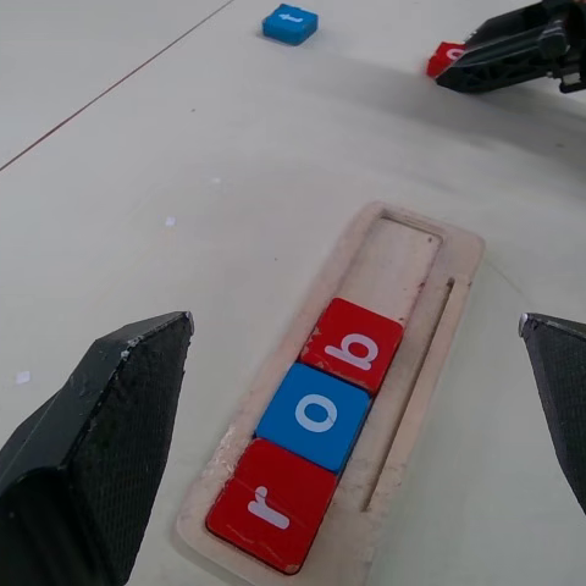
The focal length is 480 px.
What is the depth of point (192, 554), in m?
0.146
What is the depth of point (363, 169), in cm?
25.8
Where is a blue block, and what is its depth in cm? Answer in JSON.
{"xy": [315, 415], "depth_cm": 16.5}
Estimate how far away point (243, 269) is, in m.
0.213
